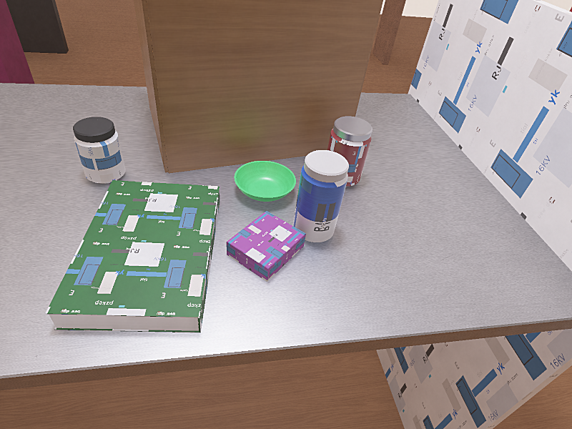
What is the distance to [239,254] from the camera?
0.523m

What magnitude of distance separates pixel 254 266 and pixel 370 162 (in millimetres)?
373

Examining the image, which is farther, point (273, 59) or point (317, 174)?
point (273, 59)

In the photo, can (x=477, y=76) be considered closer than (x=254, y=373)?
Yes

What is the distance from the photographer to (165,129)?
617 mm

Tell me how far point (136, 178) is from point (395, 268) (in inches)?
17.83

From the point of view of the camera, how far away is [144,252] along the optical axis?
0.491 meters

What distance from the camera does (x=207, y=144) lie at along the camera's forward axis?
2.172ft

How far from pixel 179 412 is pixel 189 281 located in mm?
848

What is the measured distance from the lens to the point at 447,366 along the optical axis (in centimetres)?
91.8

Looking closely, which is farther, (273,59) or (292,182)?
(292,182)

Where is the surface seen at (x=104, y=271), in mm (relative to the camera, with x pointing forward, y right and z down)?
(462, -222, 69)

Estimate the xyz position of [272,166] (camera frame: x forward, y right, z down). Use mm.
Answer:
(681, -24, -87)

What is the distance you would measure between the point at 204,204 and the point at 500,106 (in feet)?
1.920

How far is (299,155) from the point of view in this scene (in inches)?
29.63

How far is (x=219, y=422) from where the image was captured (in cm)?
110.8

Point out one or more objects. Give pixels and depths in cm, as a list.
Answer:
- jar (99, 149): 58.6 cm
- book (141, 261): 47.9 cm
- box (265, 245): 52.7 cm

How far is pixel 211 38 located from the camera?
550mm
